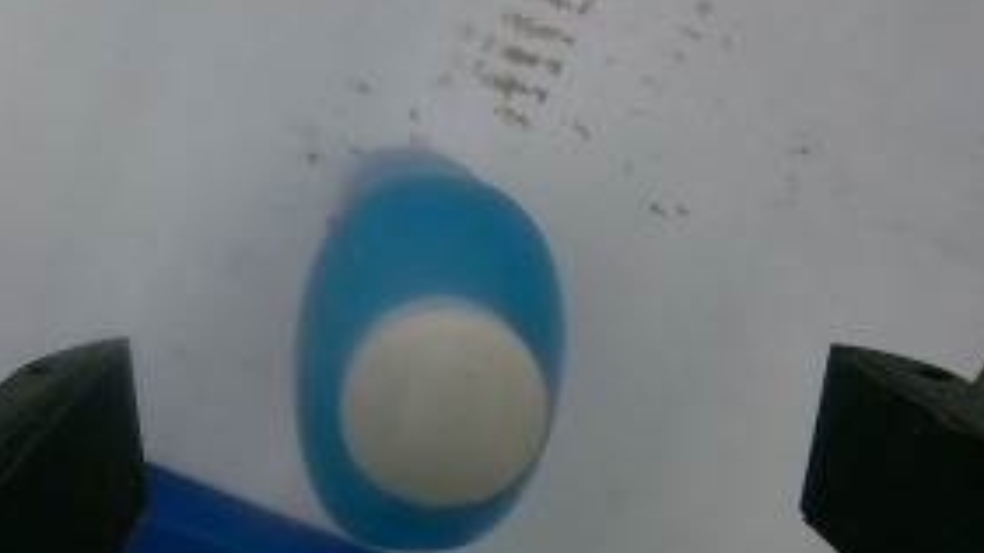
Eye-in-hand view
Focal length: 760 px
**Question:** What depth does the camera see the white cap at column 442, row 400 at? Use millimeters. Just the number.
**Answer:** 116

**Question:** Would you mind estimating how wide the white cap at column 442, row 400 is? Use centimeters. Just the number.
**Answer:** 3.2

